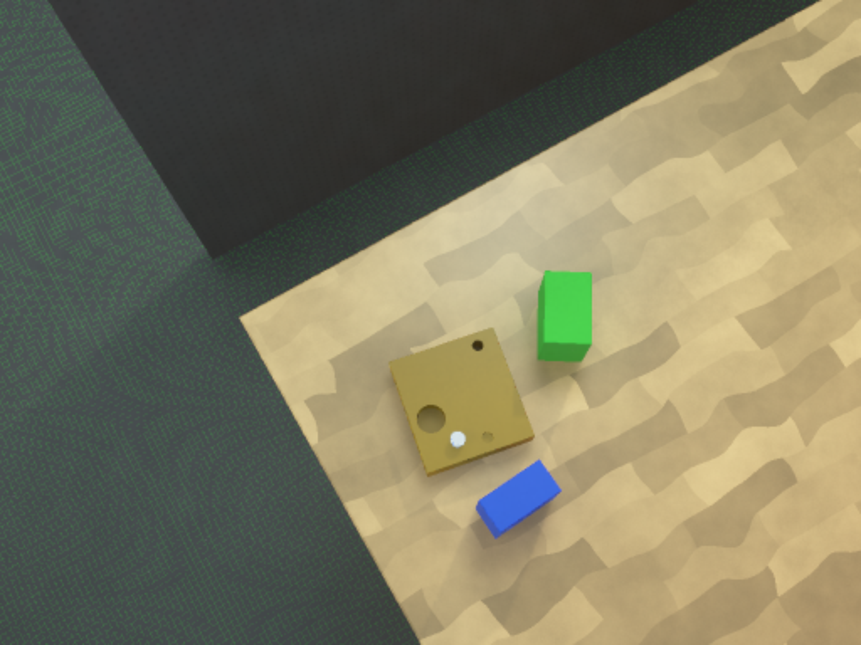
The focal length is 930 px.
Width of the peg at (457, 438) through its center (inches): 0.5
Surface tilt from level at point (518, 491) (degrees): 0
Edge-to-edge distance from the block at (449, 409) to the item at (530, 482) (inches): 1.0
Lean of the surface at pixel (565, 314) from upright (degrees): 90
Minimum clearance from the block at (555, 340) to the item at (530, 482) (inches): 4.0
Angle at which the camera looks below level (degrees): 73
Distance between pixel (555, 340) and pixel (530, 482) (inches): 5.0
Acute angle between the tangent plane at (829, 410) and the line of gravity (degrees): 90
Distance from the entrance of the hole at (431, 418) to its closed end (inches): 0.5
